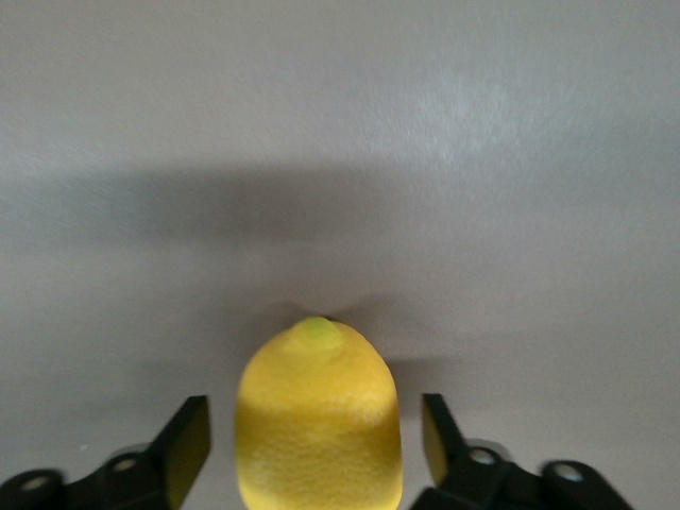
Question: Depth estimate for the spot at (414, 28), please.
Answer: 15.0 cm.

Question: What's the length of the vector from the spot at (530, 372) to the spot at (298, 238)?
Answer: approx 11.7 cm

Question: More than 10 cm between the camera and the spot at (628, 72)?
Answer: yes

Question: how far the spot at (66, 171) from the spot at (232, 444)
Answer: It's about 13.6 cm.

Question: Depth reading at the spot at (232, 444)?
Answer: It's 18.7 cm away.

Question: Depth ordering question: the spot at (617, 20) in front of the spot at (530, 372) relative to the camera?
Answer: yes

